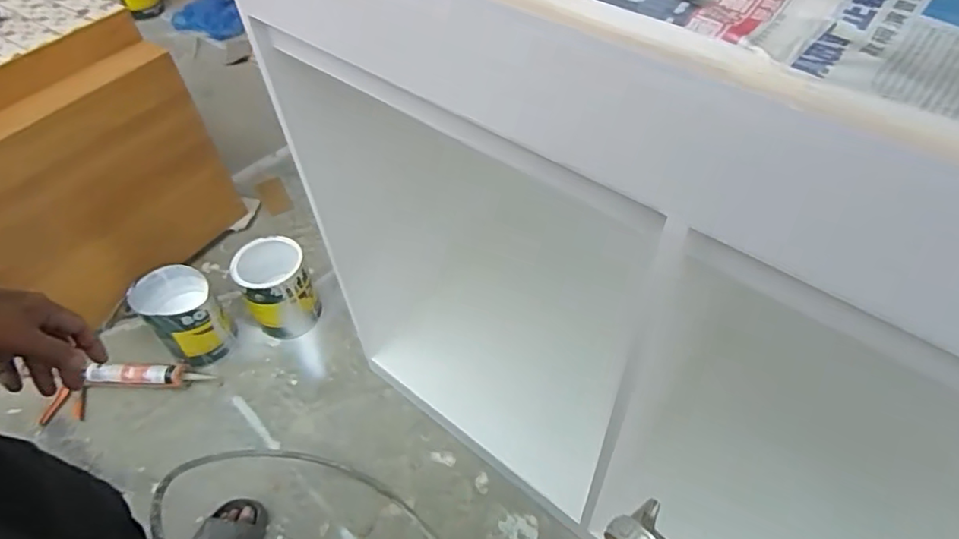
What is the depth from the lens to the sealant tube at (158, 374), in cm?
137.1
